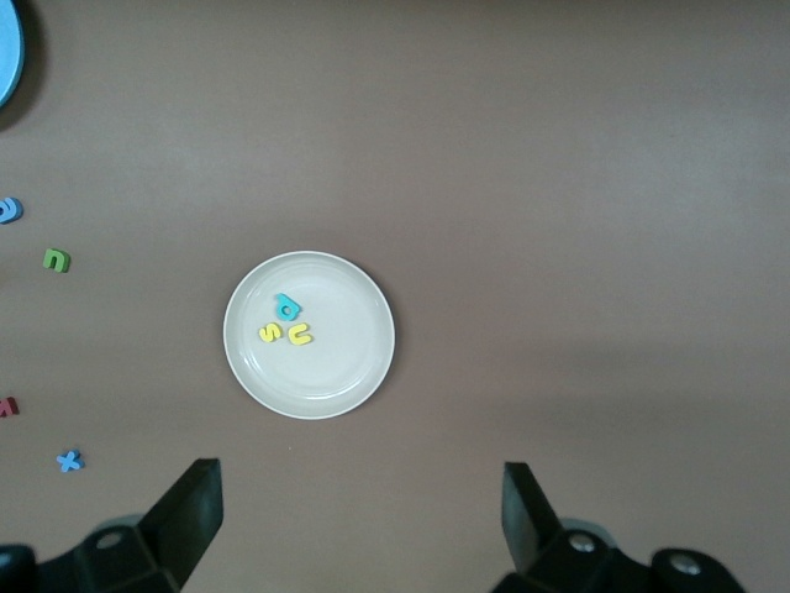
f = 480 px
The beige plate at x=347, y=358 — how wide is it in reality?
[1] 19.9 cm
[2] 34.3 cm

1

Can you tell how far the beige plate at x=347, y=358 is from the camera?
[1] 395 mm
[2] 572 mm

2

